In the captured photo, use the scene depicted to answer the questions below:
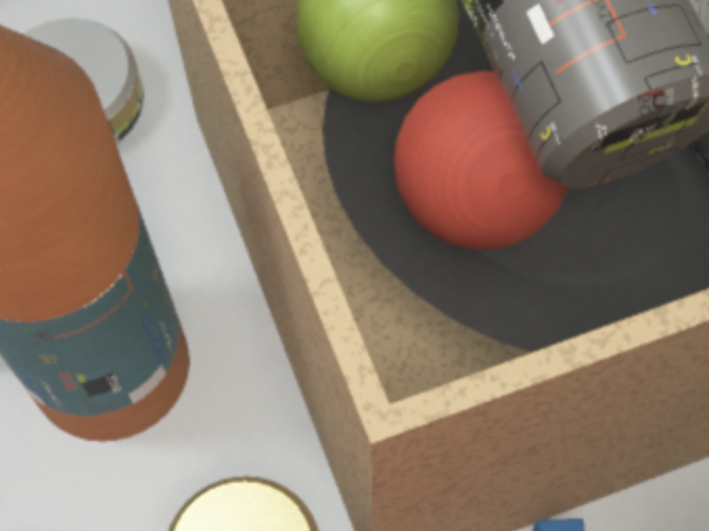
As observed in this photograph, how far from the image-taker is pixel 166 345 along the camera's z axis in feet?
1.979

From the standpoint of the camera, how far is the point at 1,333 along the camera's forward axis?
52.5cm

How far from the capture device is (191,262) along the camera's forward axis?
69.2cm

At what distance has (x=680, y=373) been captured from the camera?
1.560ft

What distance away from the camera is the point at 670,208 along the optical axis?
632 millimetres

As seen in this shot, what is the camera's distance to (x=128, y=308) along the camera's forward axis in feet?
1.768

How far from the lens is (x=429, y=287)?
558mm
